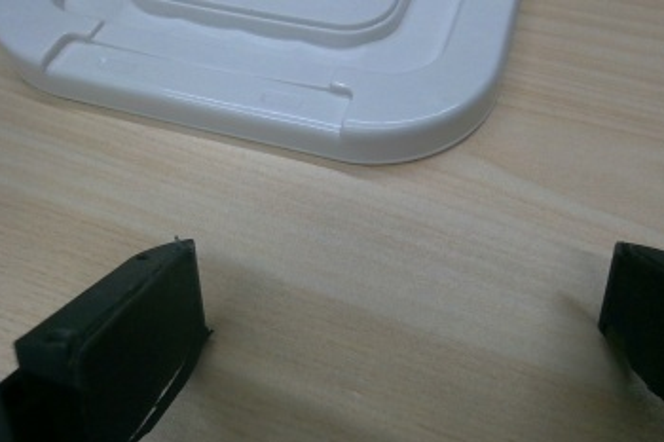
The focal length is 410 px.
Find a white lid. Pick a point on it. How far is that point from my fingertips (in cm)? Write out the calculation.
Where the fingertips would meet: at (396, 251), depth: about 11.2 cm
White lid: at (351, 80), depth: about 11.6 cm
Forward = object depth - fingertip depth = 11.6 - 11.2 = 0.4 cm
Right of the fingertips: about -1.2 cm
Down from the fingertips: about -4.8 cm
Distance = sqrt(forward^2 + right^2 + down^2) = sqrt(0.4^2 + (-1.2)^2 + (-4.8)^2) = 5.0 cm
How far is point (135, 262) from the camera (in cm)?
7.1
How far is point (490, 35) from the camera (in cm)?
12.5
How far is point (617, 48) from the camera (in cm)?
13.9
